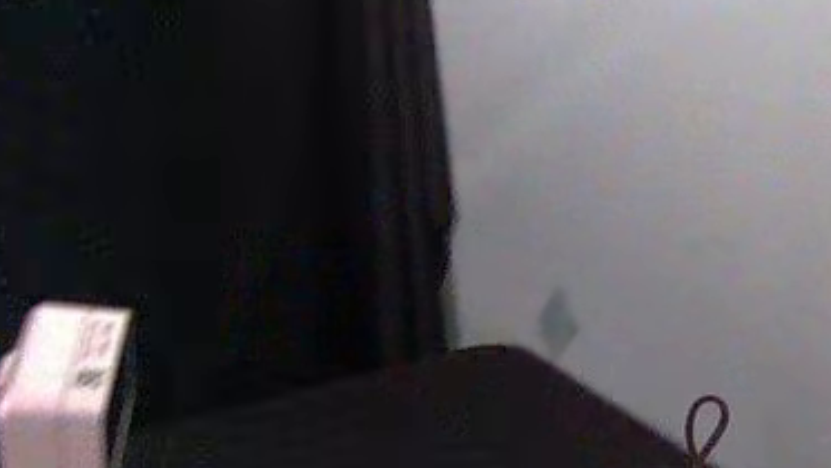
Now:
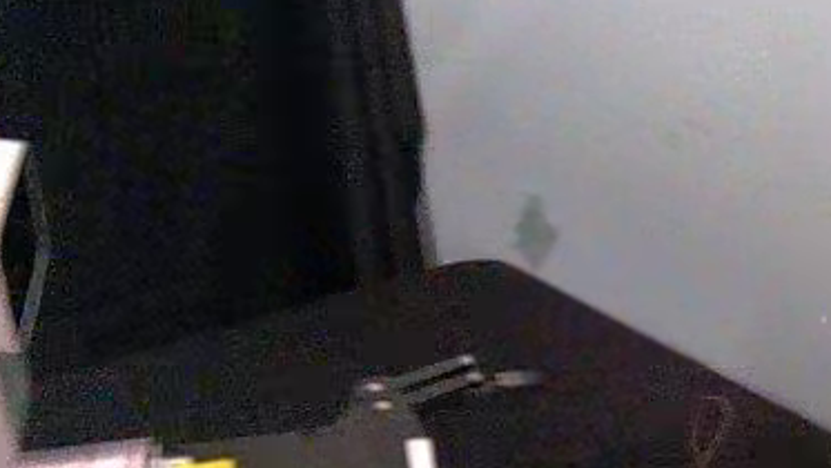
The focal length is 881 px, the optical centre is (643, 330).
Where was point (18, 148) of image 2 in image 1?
[125, 317]
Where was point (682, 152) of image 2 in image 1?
[707, 264]
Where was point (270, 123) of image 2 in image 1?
[309, 204]
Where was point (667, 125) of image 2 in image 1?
[693, 237]
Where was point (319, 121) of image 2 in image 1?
[356, 202]
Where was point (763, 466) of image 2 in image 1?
out of view
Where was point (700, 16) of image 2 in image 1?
[730, 141]
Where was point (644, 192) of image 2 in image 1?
[668, 297]
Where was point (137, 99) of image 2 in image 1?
[185, 179]
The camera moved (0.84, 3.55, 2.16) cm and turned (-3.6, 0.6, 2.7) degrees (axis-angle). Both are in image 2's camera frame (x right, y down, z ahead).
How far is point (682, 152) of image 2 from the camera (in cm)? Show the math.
In image 1: (707, 264)
Lens distortion: small
Corrected for the turn = (707, 264) rotated by (3.6, -0.6, -2.7) degrees = (694, 205)
Parallax in y = 205 - 152 = 53 px
Pixels from centre = 205 - 330 = -125 px
Depth = (focal length * move down - pixels from centre * move ahead) / parallax = (881 * 3.55 - (-125) * 2.16) / 53 = (3127.55 - (-270)) / 53 = 3397.55 / 53 = 64.1 cm
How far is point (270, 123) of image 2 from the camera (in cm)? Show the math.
In image 1: (309, 204)
Lens distortion: small
Corrected for the turn = (309, 204) rotated by (3.6, -0.6, -2.7) degrees = (288, 163)
Parallax in y = 163 - 123 = 40 px
Pixels from centre = 163 - 330 = -167 px
Depth = (focal length * move down - pixels from centre * move ahead) / parallax = (881 * 3.55 - (-167) * 2.16) / 40 = (3127.55 - (-360.72)) / 40 = 3488.27 / 40 = 87.2 cm
